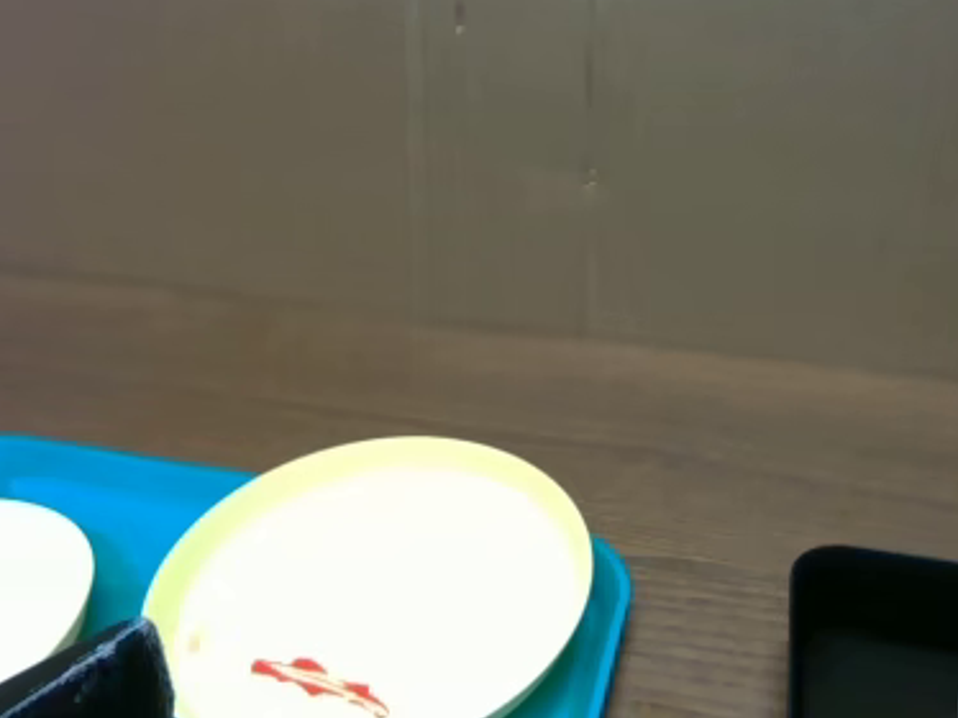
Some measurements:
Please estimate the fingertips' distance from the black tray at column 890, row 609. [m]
0.295 metres.
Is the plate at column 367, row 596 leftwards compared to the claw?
Yes.
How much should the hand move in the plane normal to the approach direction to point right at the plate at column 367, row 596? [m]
Left 0.087 metres, then down 0.175 metres.
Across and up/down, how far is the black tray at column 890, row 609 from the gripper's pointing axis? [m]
Right 0.137 metres, then down 0.167 metres.
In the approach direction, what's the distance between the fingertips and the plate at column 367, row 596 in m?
0.218 metres.
